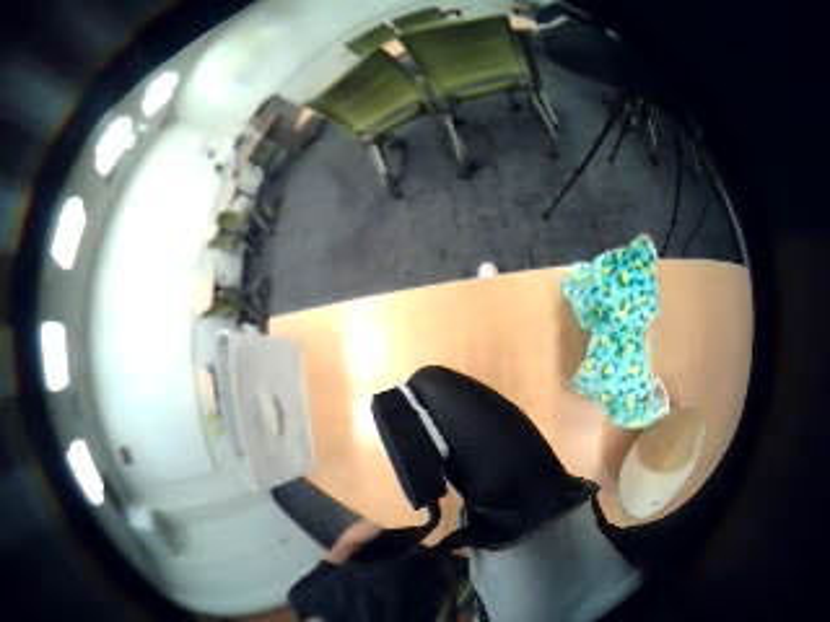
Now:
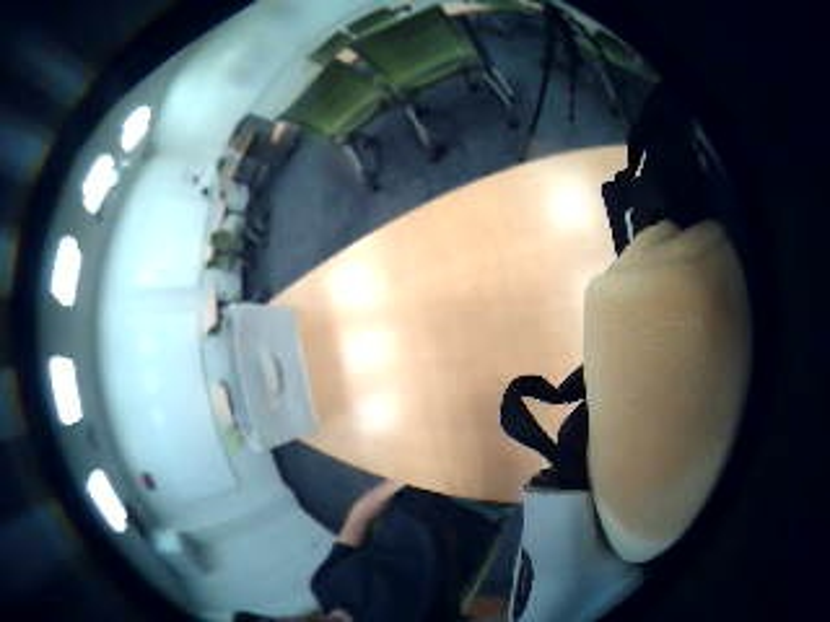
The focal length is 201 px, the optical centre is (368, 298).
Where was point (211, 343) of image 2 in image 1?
[203, 324]
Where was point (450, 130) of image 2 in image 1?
[485, 148]
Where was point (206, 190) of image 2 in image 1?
[220, 166]
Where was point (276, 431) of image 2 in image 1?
[273, 472]
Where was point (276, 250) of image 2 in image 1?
[283, 240]
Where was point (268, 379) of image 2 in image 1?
[267, 421]
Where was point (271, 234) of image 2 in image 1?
[279, 222]
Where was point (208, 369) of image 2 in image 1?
[197, 349]
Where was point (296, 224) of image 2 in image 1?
[308, 217]
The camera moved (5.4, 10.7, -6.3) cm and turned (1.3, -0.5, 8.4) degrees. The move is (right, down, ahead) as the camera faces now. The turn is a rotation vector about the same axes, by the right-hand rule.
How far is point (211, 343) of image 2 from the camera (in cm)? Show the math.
Same point in image 1: (203, 324)
Lens distortion: too large to triangulate
Depth ≈ 230.7 cm
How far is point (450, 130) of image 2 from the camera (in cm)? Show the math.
Same point in image 1: (485, 148)
Lens distortion: too large to triangulate
Depth ≈ 97.3 cm
